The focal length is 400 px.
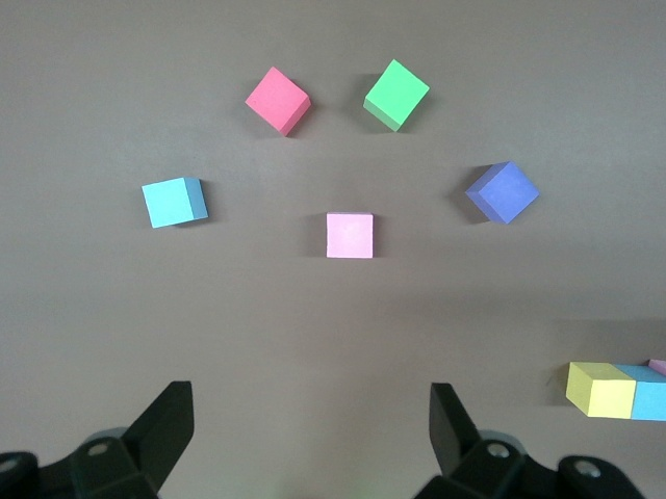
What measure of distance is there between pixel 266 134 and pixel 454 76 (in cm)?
28.2

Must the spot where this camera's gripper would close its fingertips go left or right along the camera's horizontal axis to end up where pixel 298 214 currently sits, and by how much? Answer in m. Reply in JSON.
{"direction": "left", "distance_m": 0.047}

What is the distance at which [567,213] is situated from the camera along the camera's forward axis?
602 millimetres

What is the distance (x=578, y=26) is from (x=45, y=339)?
0.930 m

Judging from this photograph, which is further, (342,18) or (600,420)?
(600,420)

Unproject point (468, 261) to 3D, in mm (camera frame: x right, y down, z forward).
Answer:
(202, 11, 615)

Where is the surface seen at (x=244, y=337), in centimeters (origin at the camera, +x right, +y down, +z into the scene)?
(-14.6, 13.2, 63.8)

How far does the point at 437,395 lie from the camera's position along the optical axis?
0.482 ft

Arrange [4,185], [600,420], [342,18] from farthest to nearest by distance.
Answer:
[600,420] > [4,185] > [342,18]

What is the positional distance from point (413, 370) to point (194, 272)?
1.240 feet

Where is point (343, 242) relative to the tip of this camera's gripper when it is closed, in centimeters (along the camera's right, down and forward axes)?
(2.1, -7.8, 38.8)

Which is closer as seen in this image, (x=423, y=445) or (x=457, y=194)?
(x=457, y=194)

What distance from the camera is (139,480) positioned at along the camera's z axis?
0.289ft

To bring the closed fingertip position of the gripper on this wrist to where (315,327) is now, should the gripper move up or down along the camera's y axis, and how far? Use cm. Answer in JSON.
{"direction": "down", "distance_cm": 5.4}

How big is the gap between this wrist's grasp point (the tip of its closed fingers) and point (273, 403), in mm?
531

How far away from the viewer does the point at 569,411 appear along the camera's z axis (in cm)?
65.0

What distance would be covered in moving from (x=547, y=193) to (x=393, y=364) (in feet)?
1.149

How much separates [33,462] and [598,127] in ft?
2.317

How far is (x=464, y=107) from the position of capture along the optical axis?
58.1 centimetres

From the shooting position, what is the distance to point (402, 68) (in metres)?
0.516

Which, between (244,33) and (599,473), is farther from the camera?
(244,33)

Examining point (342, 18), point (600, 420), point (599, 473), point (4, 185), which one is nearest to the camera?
point (599, 473)

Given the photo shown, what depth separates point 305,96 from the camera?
526 mm

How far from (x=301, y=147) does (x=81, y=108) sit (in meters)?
0.327

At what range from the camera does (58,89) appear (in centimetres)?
58.2

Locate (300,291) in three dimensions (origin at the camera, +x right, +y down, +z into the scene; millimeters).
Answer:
(-56, 58, 625)

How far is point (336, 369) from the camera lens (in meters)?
0.644
